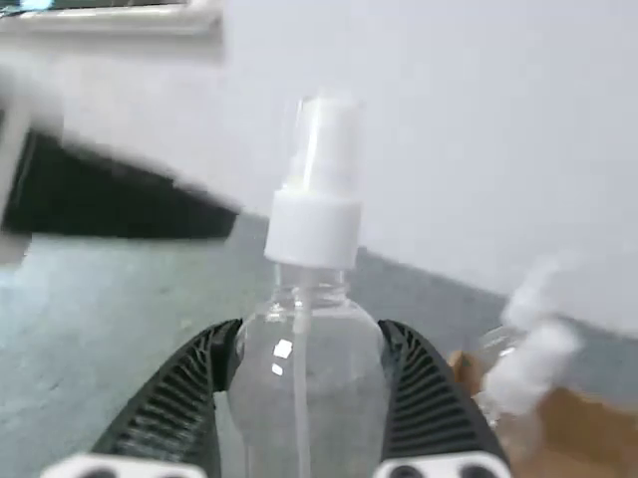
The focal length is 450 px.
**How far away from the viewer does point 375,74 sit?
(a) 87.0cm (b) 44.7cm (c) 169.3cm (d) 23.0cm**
b

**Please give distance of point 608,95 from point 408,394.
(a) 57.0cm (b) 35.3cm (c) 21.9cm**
b

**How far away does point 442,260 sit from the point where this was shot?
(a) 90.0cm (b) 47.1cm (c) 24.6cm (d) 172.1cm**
b

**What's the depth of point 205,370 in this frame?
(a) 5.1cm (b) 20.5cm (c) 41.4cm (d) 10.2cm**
d

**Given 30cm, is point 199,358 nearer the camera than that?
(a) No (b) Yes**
b

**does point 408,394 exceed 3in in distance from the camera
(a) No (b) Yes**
b

